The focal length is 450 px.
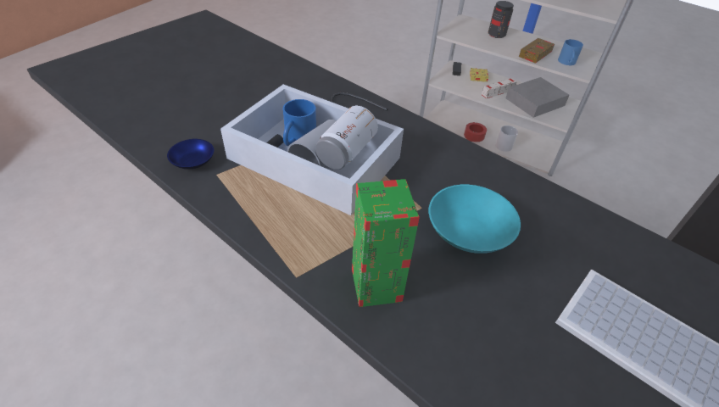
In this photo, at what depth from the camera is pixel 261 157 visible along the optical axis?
34.11 inches

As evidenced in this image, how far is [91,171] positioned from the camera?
210.4 centimetres

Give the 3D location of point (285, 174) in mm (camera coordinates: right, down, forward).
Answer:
(-142, -56, 860)

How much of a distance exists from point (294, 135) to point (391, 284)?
16.59 inches

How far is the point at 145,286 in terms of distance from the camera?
167.8 centimetres

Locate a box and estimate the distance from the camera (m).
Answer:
(382, 241), 0.591 m

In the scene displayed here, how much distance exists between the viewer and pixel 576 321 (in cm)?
67.7

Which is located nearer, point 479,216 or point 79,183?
point 479,216

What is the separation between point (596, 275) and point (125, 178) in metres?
2.002

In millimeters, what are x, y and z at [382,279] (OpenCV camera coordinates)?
(34, 110, 654)

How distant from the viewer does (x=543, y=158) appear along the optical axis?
7.552 ft

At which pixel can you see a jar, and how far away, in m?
[346,137], 0.808 m

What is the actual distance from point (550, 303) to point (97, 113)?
101.8 centimetres

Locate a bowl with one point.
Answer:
(191, 153)

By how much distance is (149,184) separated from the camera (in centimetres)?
206.0

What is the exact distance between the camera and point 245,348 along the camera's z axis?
1.522 m

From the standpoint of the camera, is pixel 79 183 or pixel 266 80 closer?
pixel 266 80

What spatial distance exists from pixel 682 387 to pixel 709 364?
0.212ft

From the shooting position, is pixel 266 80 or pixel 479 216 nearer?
pixel 479 216

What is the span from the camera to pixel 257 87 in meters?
1.129
